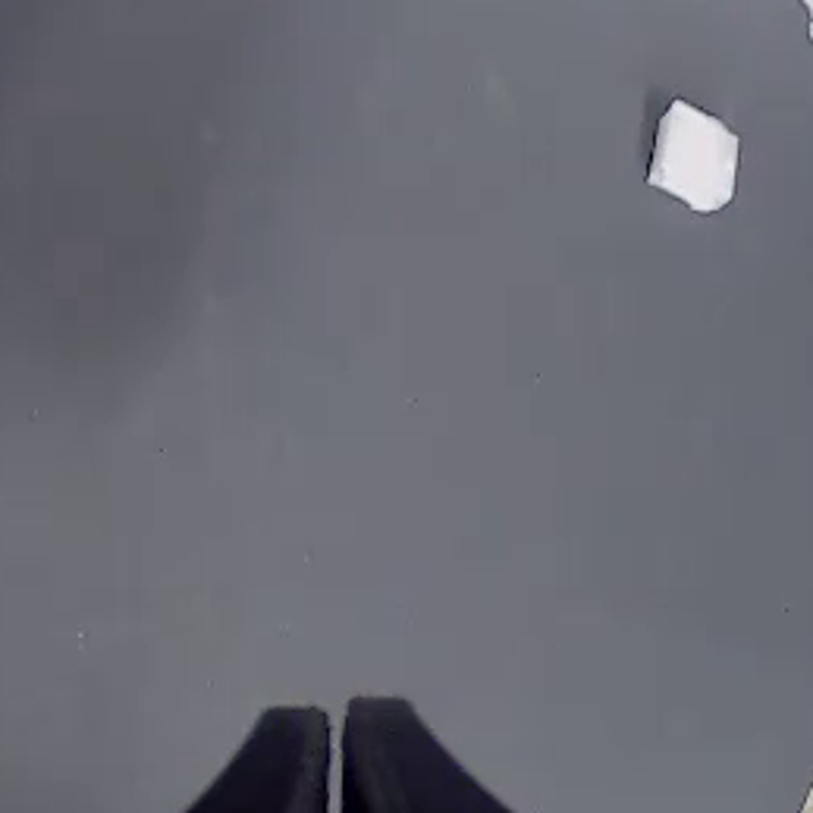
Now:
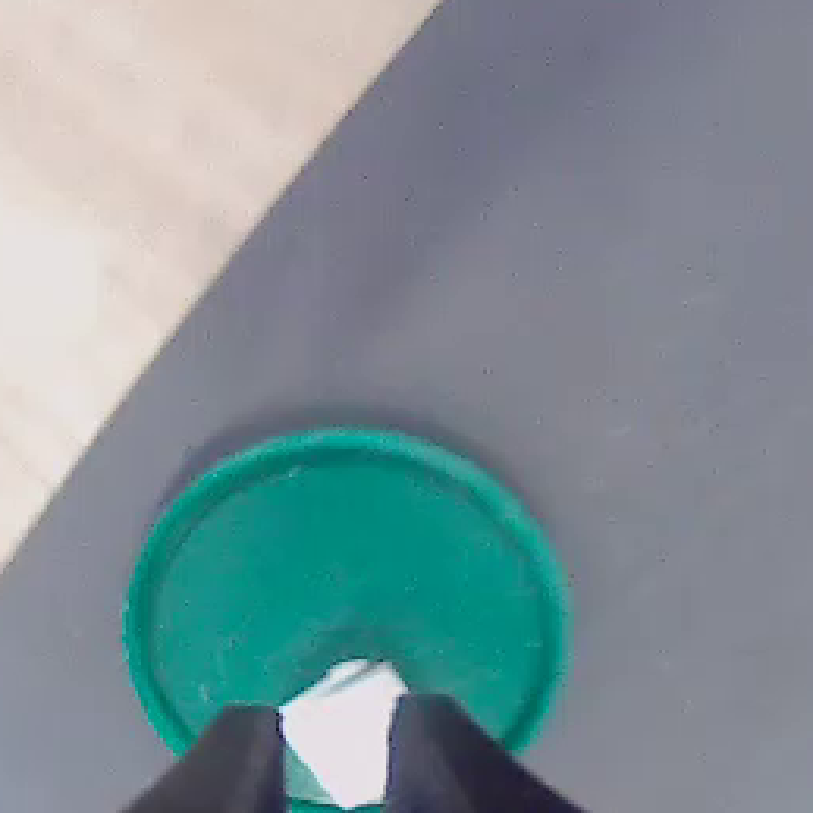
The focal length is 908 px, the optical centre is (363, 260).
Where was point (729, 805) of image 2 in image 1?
[107, 516]
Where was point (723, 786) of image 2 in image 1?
[84, 491]
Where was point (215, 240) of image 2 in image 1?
out of view
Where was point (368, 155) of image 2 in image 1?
out of view
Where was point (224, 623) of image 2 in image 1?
out of view
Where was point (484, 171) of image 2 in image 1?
out of view
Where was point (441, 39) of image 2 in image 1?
out of view
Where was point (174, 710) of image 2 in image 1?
out of view
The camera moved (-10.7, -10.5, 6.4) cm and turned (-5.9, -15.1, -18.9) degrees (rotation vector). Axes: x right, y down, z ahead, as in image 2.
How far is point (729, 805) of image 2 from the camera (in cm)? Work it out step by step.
Match in image 1: (107, 516)
Lens distortion: too large to triangulate
Depth ≈ 14.5 cm
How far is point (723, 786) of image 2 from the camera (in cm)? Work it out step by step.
Match in image 1: (84, 491)
Lens distortion: too large to triangulate
Depth ≈ 14.7 cm
